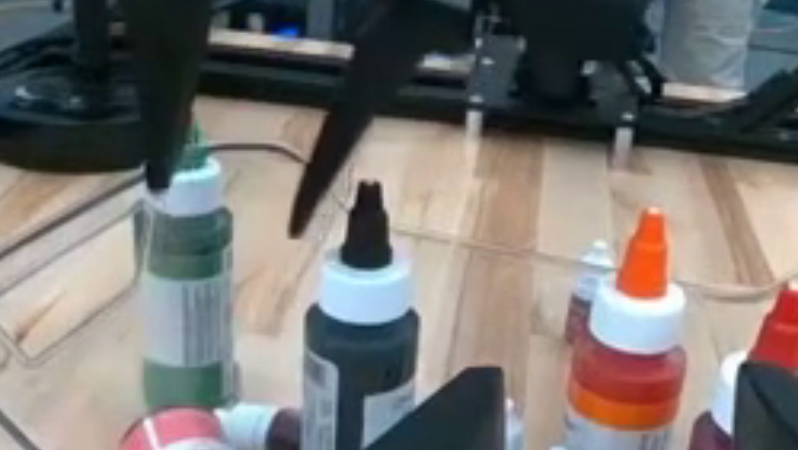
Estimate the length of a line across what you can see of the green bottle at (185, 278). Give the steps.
Actual size: about 3.1 cm
Endpoints: (141, 280), (231, 277)
Apparent size = sqrt((231 - 141)^2 + (280 - 277)^2) = 90 px
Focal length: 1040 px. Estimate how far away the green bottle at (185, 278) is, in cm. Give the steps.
Distance = focal length * actual size / apparent size = 1040 * 3.1 / 90 = 35.8 cm
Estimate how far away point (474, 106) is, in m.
0.750
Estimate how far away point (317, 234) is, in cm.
55.9
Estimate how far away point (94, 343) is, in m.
0.435
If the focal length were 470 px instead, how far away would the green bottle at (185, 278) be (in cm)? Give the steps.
Distance = focal length * actual size / apparent size = 470 * 3.1 / 90 = 16.2 cm
